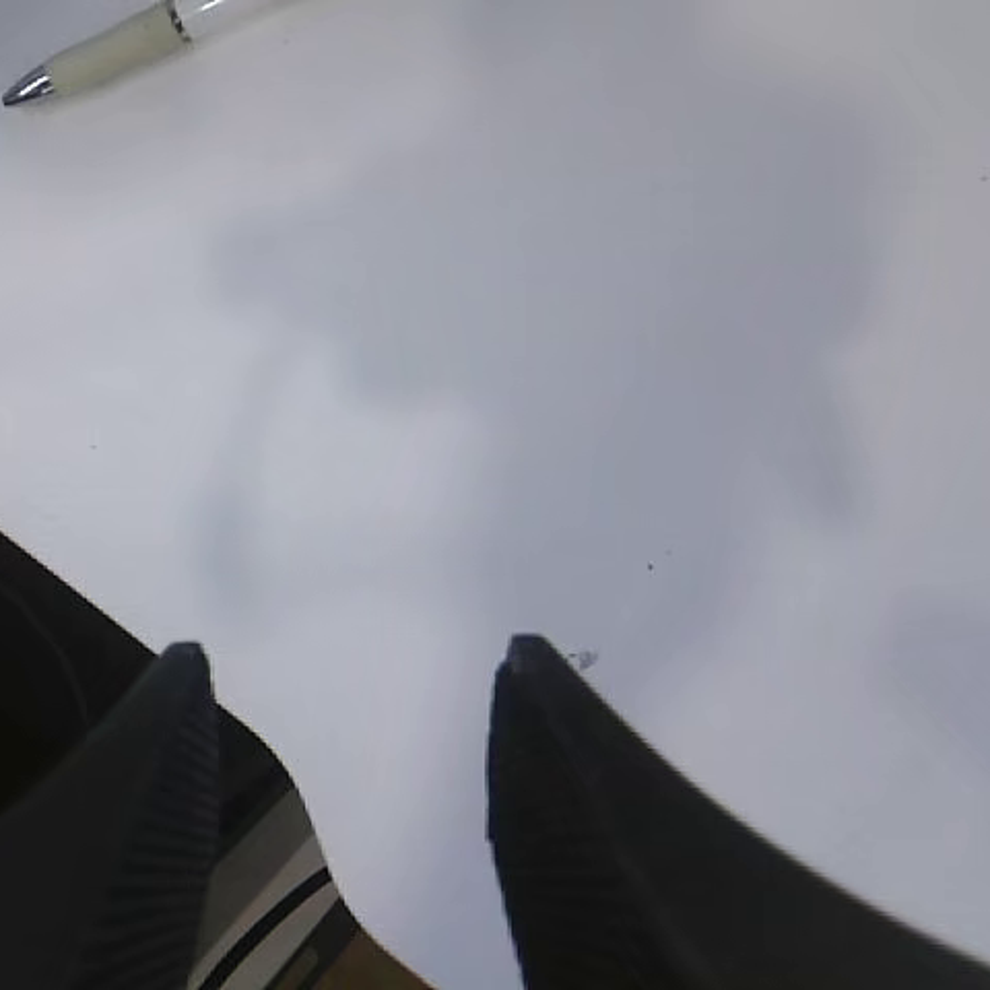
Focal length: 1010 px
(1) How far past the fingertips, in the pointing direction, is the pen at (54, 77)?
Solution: ~20.3 centimetres
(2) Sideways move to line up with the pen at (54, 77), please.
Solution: 7.6 centimetres left
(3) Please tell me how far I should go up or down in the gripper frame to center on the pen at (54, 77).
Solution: 5.2 centimetres up
